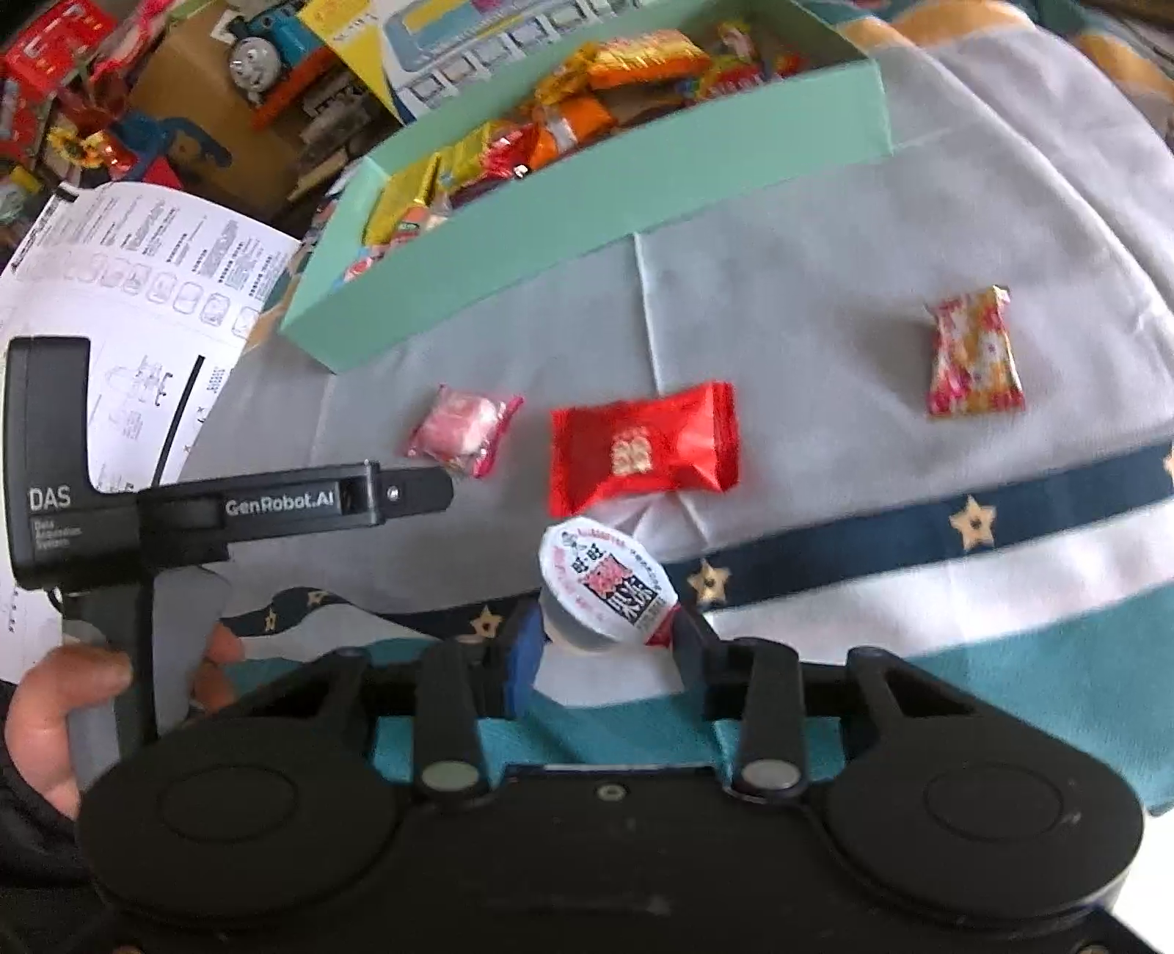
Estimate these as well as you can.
> closer one? the small floral candy at (972, 357) / the mint green box
Closer: the small floral candy
> between the red packet and the pink candy at (465, 430) which is further from camera
Probably the pink candy.
> What distance is the small white jelly cup from the camera at? Roughly is fine.
Maybe 139 mm.
> How wide should I open the fingers to get around the small white jelly cup? Roughly is fine.
34 mm
